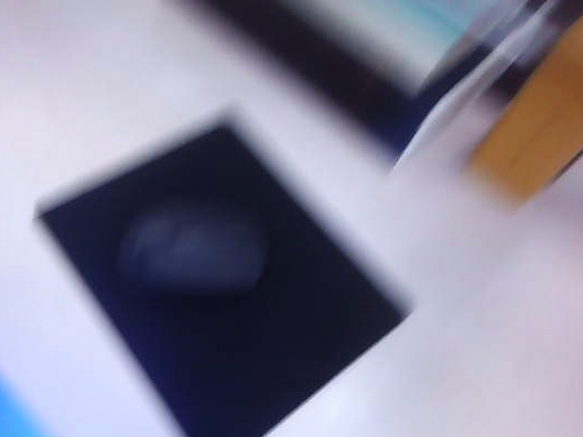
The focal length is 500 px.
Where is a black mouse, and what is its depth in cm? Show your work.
Pixel: (202, 247)
Opposite edges: (120, 245), (266, 249)
Size in the image = √((266 − 120)² + (249 − 245)²) = 146 px
Physical size ≈ 10.0 cm
Distance = focal length × physical size ÷ size in the image = 500 × 10.0 ÷ 146 = 34.2 cm
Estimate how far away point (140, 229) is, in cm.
33.0
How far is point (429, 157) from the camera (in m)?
0.434
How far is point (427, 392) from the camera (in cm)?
33.8
